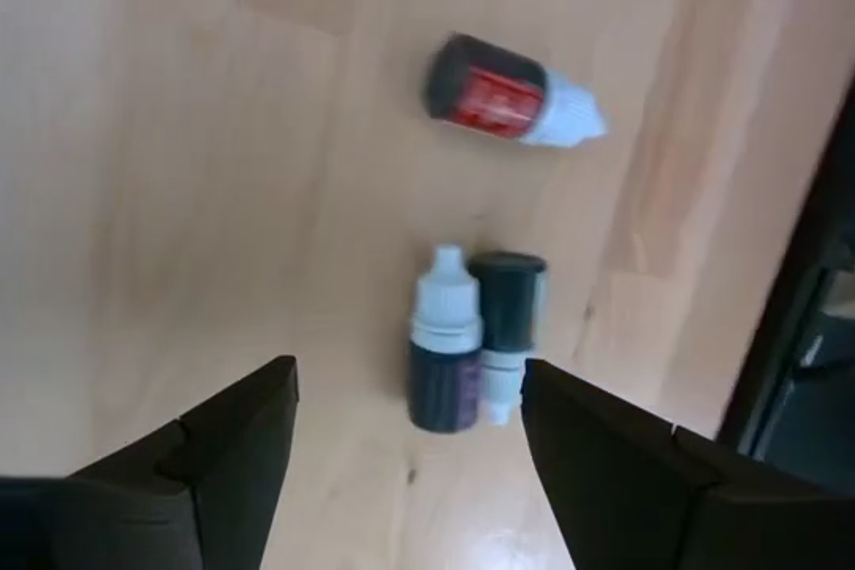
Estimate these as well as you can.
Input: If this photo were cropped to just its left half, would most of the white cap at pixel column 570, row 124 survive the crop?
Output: no
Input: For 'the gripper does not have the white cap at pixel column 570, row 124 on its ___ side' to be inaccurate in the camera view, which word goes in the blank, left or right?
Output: right
